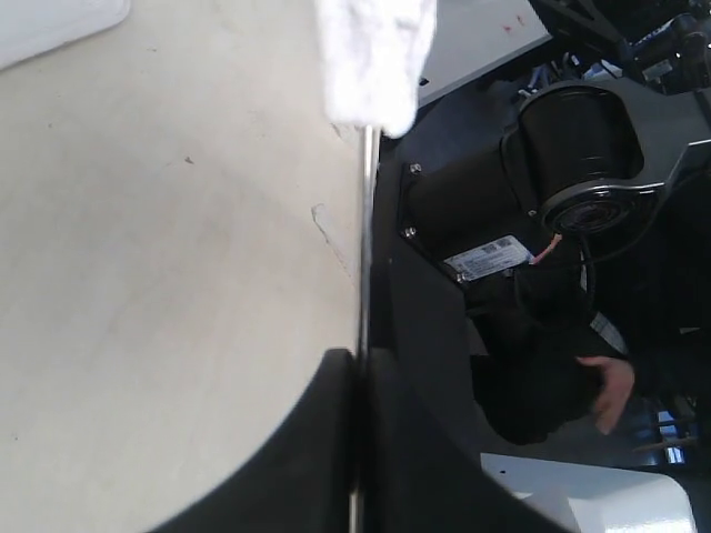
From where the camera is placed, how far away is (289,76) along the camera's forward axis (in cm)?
42.1

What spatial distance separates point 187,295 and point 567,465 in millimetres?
509

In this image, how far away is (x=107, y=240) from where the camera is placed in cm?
25.4

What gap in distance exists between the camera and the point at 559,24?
1.538 m

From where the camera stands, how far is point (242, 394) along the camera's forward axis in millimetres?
277

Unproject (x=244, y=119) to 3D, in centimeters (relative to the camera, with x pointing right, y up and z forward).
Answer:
(-7.2, 8.0, 36.1)

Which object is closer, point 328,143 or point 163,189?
point 163,189

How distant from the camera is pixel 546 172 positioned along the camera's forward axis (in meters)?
0.358

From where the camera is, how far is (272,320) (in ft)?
1.021

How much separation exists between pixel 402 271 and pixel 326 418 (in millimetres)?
318

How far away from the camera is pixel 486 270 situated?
1.458ft

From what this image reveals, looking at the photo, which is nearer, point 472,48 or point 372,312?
point 372,312

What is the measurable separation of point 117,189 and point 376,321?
191 mm

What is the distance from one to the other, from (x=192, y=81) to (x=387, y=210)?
0.550ft

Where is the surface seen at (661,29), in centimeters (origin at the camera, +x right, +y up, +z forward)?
(83.9, 57.8, 150.6)

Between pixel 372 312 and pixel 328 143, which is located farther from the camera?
pixel 328 143

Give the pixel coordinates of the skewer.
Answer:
(366,222)

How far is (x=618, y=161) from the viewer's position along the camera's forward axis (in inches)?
13.60
